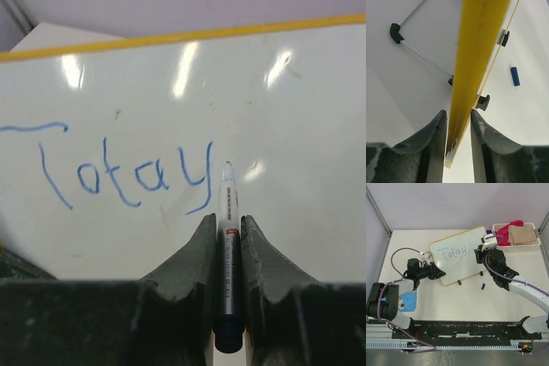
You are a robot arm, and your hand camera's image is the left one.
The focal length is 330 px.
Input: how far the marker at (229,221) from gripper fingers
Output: 0.4 inches
